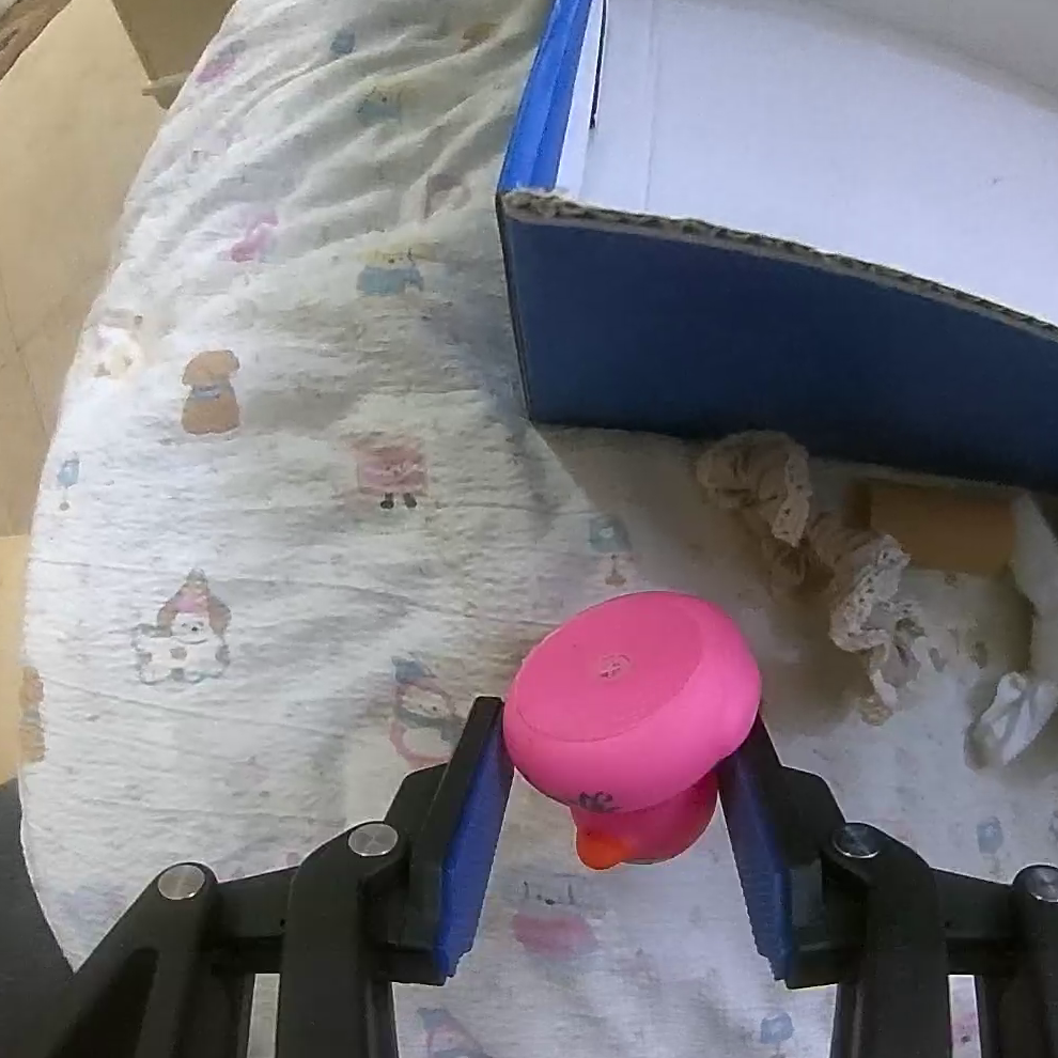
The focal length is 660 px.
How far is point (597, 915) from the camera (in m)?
0.146
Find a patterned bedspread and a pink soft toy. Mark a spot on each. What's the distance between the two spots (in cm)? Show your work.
Patterned bedspread: pixel (309, 526), depth ~ 16.3 cm
Pink soft toy: pixel (623, 710), depth ~ 9.9 cm
Gap across the image ~ 8.8 cm
Depth gap = 16.3 - 9.9 = 6.4 cm
Straight-line distance = sqrt(gap across the image**2 + depth gap**2) = sqrt(8.8**2 + 6.4**2) = 10.9 cm
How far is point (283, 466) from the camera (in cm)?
16.5
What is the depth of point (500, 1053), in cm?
13.2
